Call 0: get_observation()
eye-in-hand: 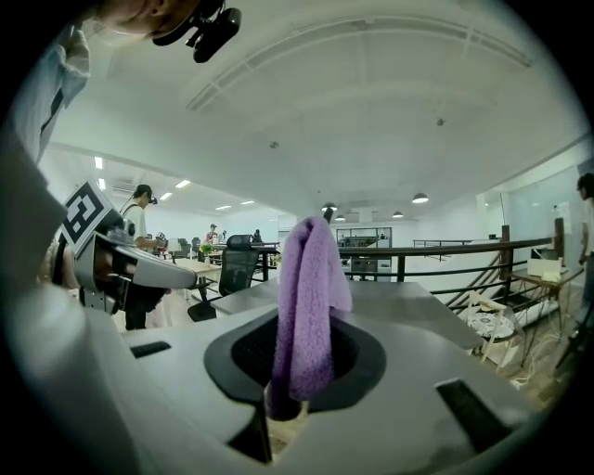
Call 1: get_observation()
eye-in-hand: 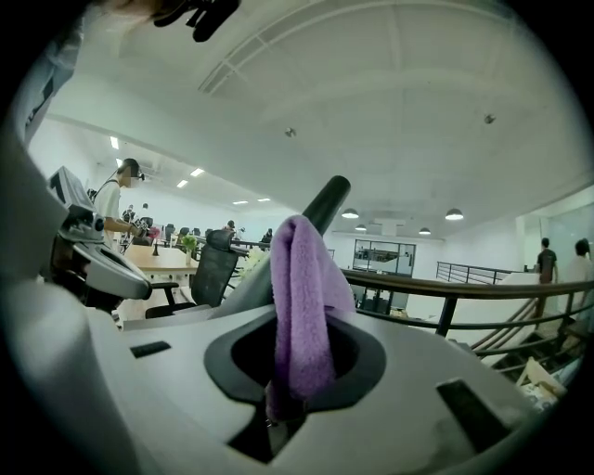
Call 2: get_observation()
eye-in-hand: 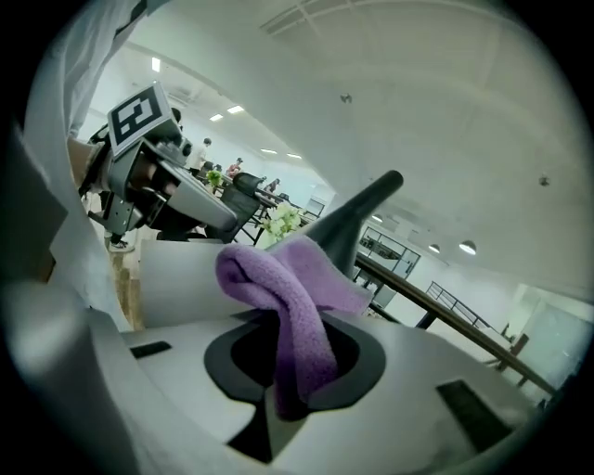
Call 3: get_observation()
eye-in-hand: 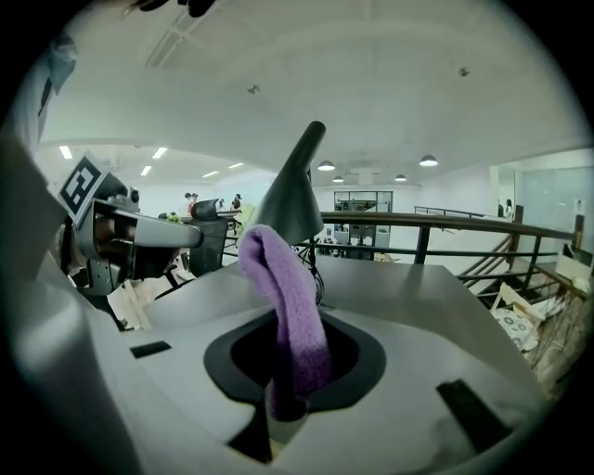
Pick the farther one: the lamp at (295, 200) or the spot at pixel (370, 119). spot at pixel (370, 119)
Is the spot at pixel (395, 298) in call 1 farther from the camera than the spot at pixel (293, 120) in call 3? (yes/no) yes
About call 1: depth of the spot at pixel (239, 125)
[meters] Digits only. 2.11
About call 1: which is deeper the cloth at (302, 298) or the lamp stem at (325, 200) lamp stem
